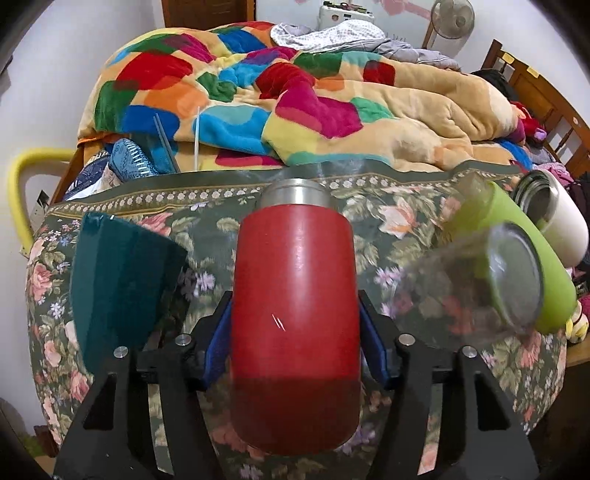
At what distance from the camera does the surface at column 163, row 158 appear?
12.0 inches

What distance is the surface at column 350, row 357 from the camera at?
3.2 inches

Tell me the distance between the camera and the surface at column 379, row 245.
6.1 inches

